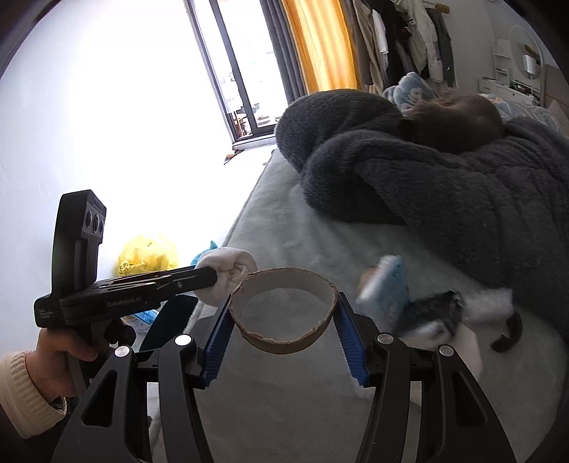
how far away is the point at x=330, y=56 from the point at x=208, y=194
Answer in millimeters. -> Around 1475 millimeters, point to point.
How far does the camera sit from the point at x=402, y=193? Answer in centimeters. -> 20.4 centimeters, roughly.
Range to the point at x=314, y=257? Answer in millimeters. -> Approximately 263 millimeters.
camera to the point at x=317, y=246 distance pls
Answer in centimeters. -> Approximately 27.8 centimeters.
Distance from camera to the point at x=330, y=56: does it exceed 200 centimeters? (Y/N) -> N
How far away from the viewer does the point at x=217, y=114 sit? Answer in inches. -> Maybe 73.4 inches.
